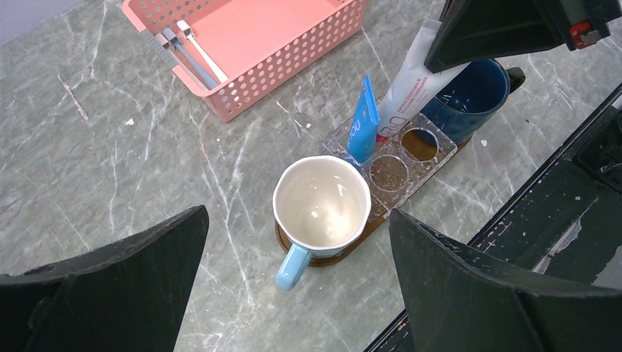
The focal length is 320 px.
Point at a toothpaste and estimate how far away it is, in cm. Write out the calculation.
Location: (361, 138)
Opposite edges: (353, 118), (377, 125)
Size in pixels = √((377 - 353)² + (125 - 118)²) = 25 px
Actual size ≈ 2.3 cm
Depth = focal length × actual size / size in pixels = 320 × 2.3 / 25 = 29.4 cm
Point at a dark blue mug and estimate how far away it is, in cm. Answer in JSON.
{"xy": [465, 113], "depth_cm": 32.3}
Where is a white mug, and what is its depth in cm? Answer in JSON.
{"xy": [320, 197], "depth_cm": 32.9}
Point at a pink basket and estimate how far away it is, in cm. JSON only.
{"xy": [264, 37], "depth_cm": 50.6}
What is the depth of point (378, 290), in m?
0.371
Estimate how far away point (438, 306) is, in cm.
9.2
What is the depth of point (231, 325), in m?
0.360
